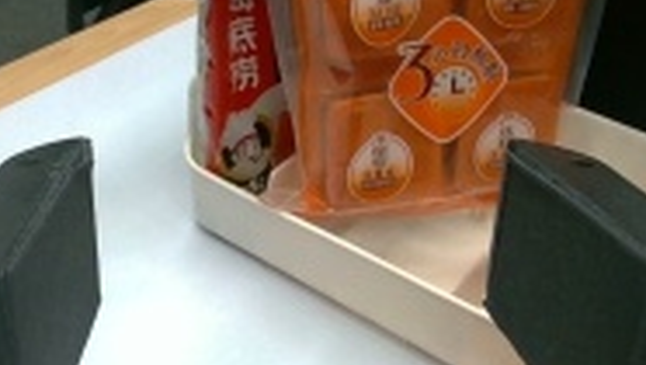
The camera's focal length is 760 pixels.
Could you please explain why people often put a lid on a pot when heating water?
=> A lid keeps heat and steam in, so the water boils sooner and less energy is used.
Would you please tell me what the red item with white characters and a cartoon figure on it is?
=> It looks like a red packaged product with a cartoon figure printed near the bottom.
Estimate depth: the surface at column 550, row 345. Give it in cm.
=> 9.7cm
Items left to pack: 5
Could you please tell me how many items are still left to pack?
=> 5 items
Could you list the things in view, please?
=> An orange package, a red package, a cream tray, a white tabletop and dark gripper fingers
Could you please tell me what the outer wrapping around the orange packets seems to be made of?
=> Clear plastic
